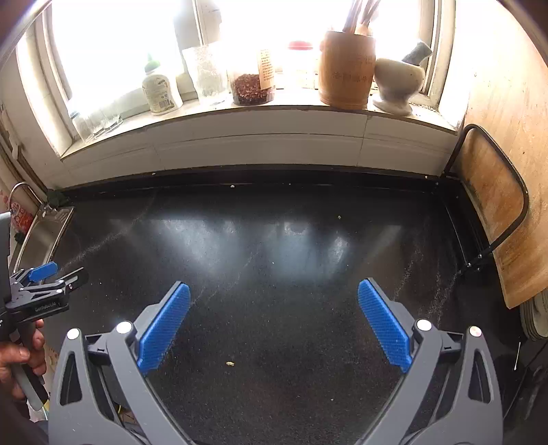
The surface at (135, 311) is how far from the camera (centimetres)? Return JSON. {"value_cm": 30.1}
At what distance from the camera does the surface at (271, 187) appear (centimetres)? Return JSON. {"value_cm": 44.6}
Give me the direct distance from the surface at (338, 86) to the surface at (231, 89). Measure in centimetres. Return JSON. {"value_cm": 19.6}
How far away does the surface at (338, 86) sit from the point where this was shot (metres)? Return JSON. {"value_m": 0.272}
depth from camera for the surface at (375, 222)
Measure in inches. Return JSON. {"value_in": 14.8}
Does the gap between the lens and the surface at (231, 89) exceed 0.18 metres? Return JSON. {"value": true}
